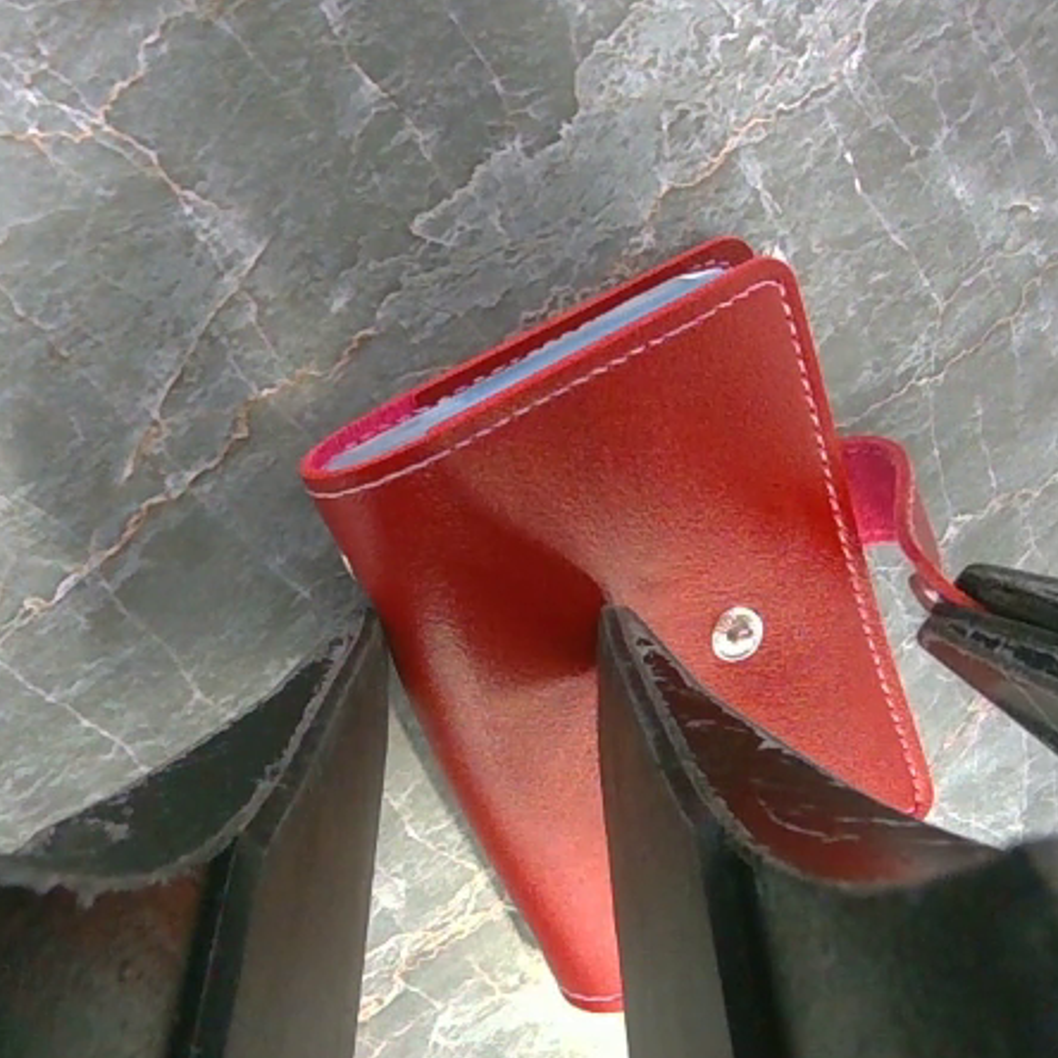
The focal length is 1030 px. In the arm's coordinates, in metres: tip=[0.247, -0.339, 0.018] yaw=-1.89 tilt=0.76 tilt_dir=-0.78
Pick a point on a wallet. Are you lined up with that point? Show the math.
Wallet: pixel (615, 468)
Going straight down, the gripper lands at: (489, 634)
Offset right in the image ≈ 0.015 m
Offset up in the image ≈ 0.025 m
Image right, in the arm's axes = (cos(yaw), sin(yaw)) = (cos(-1.89), sin(-1.89)) = (-0.314, -0.949)
Image up, in the arm's axes = (-sin(yaw), cos(yaw)) = (0.949, -0.314)
Move = offset right · image right + offset up · image up = 0.015 · (-0.314, -0.949) + 0.025 · (0.949, -0.314) = (0.019, -0.022) m
New position = tip + move = (0.247, -0.339) + (0.019, -0.022) = (0.266, -0.361) m
Length of the move = √(0.019² + (-0.022)²) = 0.029 m
Lined up (within 0.02 m)? 0.029 ≥ 0.02, so no
